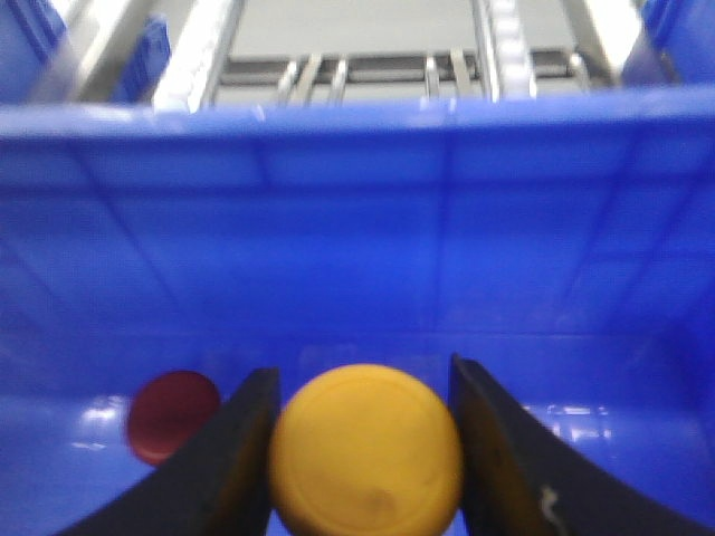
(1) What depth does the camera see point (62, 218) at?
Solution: 245 mm, roughly.
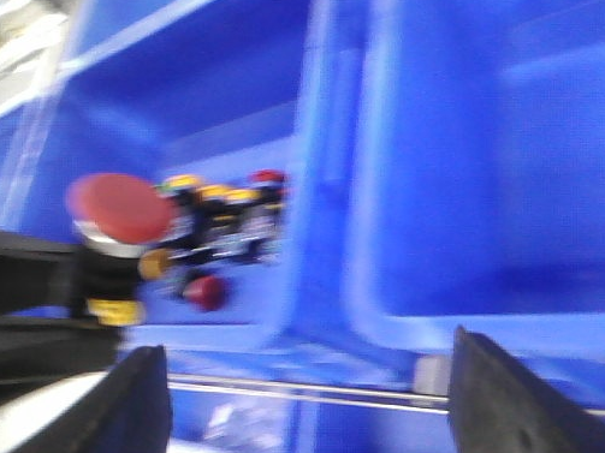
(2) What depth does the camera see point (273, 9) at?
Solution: 535 mm, roughly.
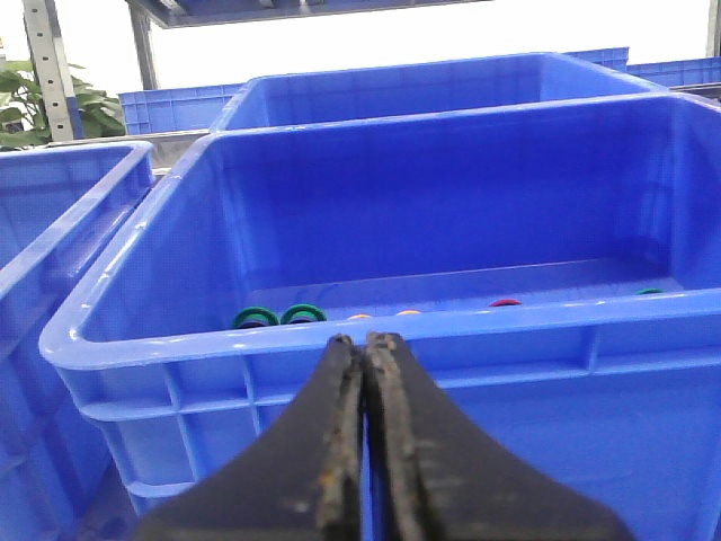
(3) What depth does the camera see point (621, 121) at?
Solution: 489 mm, roughly.
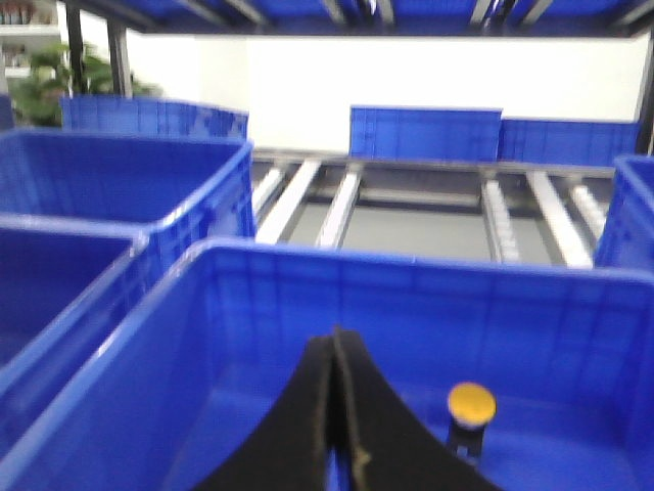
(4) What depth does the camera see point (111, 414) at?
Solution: 355 mm, roughly.
